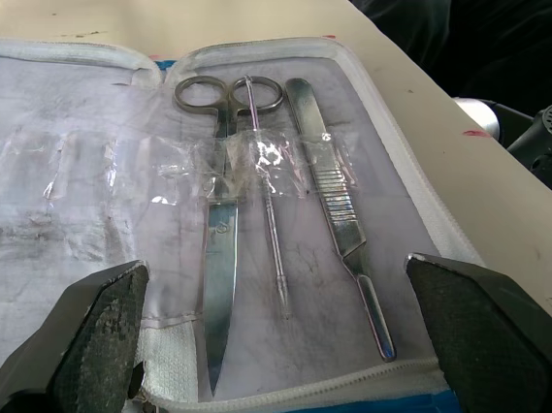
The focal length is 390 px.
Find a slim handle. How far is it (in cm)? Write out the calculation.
Pixel: (372, 304)
Opposite edges: (362, 275), (390, 361)
Span in the image = √((390 - 362)² + (361 - 275)²) = 90 px
True span ≈ 2.3 cm
Depth = focal length × true span / span in the image = 390 × 2.3 / 90 = 10.0 cm
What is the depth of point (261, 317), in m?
0.097
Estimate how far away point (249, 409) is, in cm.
8.2
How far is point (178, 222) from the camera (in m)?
0.115
